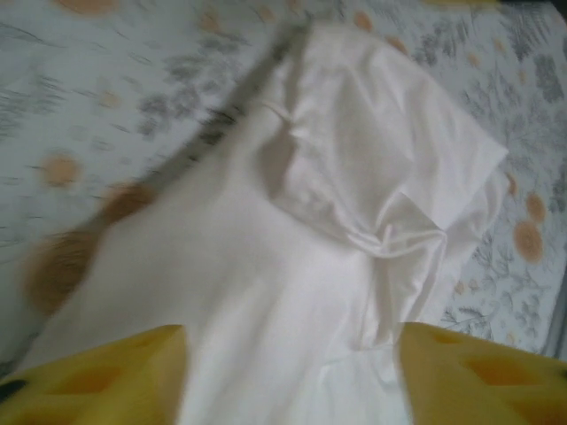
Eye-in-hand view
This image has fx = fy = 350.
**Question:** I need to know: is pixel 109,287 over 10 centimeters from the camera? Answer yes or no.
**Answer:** yes

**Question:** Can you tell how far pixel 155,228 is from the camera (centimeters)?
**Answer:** 15.4 centimeters

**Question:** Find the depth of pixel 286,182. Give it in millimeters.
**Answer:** 167 millimeters

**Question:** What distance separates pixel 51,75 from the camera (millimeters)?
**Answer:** 185 millimeters

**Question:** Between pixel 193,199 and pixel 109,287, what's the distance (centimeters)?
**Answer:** 5.1 centimeters

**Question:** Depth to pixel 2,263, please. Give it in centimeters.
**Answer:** 15.7 centimeters

